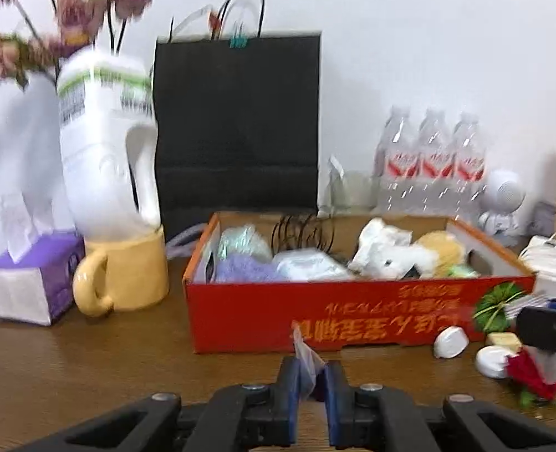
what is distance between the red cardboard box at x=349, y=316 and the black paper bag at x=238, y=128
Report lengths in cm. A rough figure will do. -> 35 cm
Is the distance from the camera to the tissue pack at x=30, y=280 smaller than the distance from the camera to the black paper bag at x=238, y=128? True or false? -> true
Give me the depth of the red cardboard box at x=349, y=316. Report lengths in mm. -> 343 mm
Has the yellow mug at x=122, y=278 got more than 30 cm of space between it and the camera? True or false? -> true
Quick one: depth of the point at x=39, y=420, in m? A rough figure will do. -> 0.25 m
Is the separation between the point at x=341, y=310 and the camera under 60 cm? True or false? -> true
